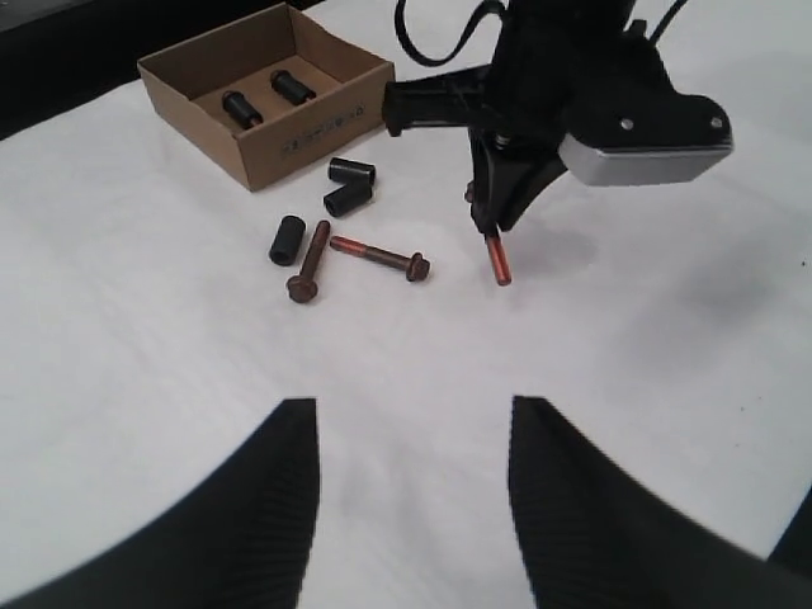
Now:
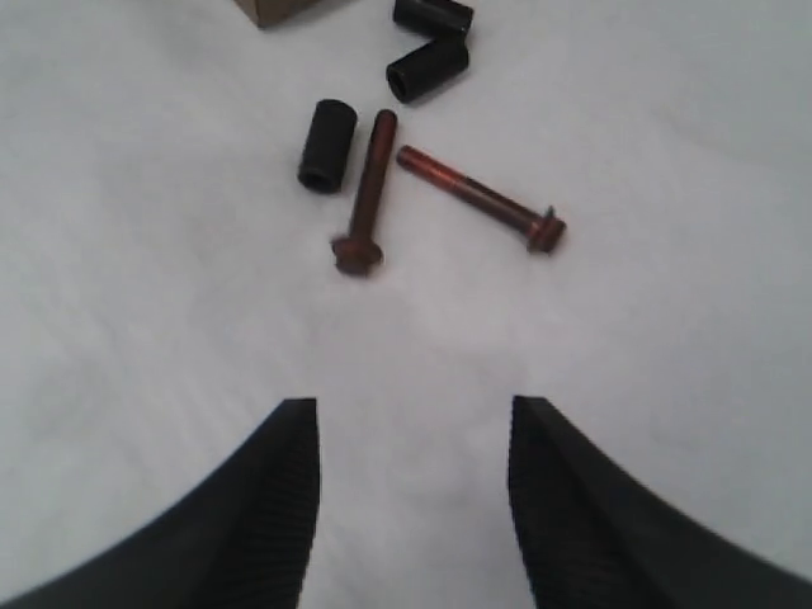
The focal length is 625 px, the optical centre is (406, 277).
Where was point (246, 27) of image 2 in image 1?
[244, 192]
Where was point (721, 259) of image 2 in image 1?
[540, 283]
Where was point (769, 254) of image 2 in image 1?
[571, 277]
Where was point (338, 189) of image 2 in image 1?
[293, 262]
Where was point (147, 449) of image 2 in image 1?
[177, 395]
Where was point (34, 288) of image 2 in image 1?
[119, 322]
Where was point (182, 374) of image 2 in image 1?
[199, 358]
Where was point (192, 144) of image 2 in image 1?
[211, 248]
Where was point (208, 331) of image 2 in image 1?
[215, 336]
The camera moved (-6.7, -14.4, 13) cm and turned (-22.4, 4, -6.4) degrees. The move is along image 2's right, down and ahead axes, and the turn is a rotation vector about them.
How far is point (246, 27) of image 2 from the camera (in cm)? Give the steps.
Same point in image 1: (244, 192)
Lens distortion: small
Without the rotation = (244, 192) rotated by (22.4, -4, 6.4) degrees = (195, -116)
Disparity in y = -116 − 27 = -143 px
Pixels from centre = -116 − 277 = -393 px
Depth = (focal length × move down − pixels from centre × move ahead) / disparity = (625 × (-14.4) − (-393) × 13) / (-143) = (-9000 − (-5109)) / (-143) = -3891 / (-143) = 27.2 cm
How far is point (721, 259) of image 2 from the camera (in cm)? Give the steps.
Same point in image 1: (540, 283)
Lens distortion: small
Without the rotation = (540, 283) rotated by (22.4, -4, 6.4) degrees = (515, 42)
Disparity in y = 42 − 259 = -217 px
Pixels from centre = 42 − 277 = -235 px
Depth = (focal length × move down − pixels from centre × move ahead) / disparity = (625 × (-14.4) − (-235) × 13) / (-217) = (-9000 − (-3055)) / (-217) = -5945 / (-217) = 27.4 cm
